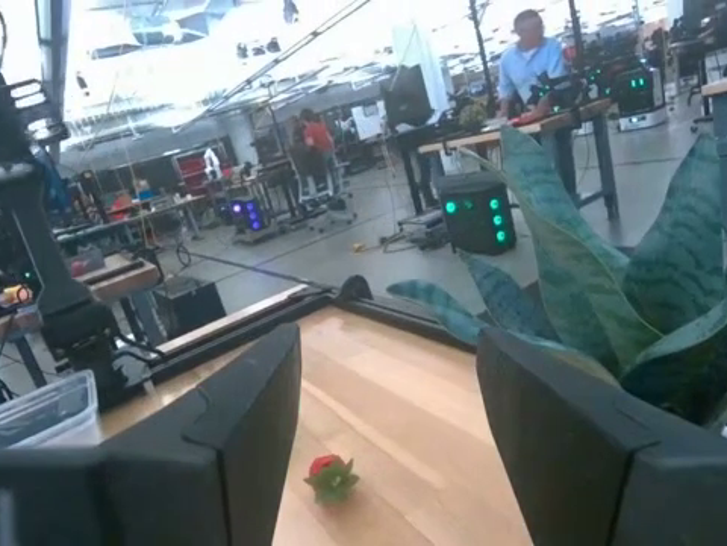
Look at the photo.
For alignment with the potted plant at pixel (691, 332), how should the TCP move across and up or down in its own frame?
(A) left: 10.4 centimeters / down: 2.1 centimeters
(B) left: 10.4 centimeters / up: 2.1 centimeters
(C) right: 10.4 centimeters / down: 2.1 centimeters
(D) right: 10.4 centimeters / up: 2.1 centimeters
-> (C) right: 10.4 centimeters / down: 2.1 centimeters
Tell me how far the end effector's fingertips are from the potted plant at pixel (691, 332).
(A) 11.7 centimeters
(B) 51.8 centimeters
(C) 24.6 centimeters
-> (A) 11.7 centimeters
